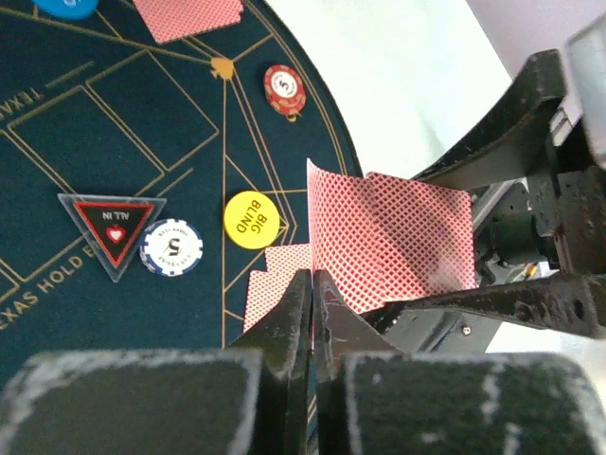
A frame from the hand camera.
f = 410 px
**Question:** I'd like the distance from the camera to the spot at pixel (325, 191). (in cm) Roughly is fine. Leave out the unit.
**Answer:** 19

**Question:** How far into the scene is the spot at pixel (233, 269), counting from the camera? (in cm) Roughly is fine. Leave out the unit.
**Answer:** 34

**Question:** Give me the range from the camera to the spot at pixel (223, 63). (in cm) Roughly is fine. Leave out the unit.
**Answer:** 38

